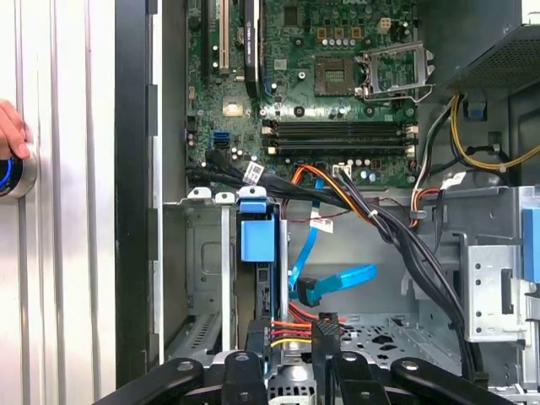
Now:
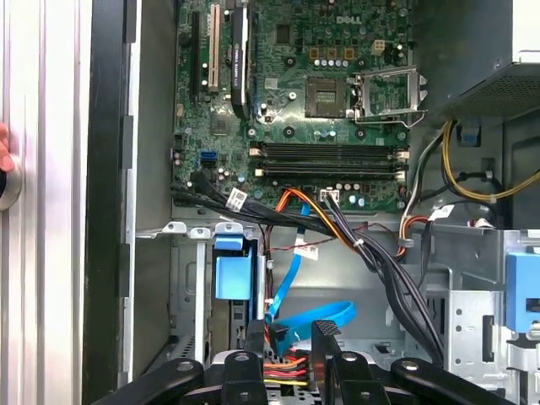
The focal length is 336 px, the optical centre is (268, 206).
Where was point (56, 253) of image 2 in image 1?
[72, 238]
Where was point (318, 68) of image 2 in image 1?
[326, 48]
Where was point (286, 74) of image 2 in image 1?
[295, 55]
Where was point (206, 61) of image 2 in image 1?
[216, 43]
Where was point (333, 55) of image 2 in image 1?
[340, 34]
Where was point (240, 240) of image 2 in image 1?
[263, 203]
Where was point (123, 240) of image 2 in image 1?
[151, 204]
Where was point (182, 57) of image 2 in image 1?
[192, 41]
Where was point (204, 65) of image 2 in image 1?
[214, 47]
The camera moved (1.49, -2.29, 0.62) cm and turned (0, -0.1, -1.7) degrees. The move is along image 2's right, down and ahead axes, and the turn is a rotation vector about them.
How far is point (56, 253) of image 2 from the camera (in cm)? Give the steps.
In image 1: (72, 238)
Lens distortion: small
Corrected for the turn = (72, 238) rotated by (0, 0.1, 1.7) degrees = (72, 232)
Parallax in y = 232 - 253 = -21 px
Pixels from centre = 232 - 206 = 26 px
Depth = (focal length * move down - pixels from centre * move ahead) / parallax = (336 * (-2.29) - 26 * 0.62) / (-21) = (-769.44 - 16.12) / (-21) = -785.56 / (-21) = 37.4 cm
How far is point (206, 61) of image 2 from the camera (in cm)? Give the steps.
In image 1: (216, 43)
Lens distortion: small
Corrected for the turn = (216, 43) rotated by (0, 0.1, 1.7) degrees = (221, 42)
Parallax in y = 42 - 61 = -19 px
Pixels from centre = 42 - 206 = -164 px
Depth = (focal length * move down - pixels from centre * move ahead) / parallax = (336 * (-2.29) - (-164) * 0.62) / (-19) = (-769.44 - (-101.68)) / (-19) = -667.76 / (-19) = 35.1 cm
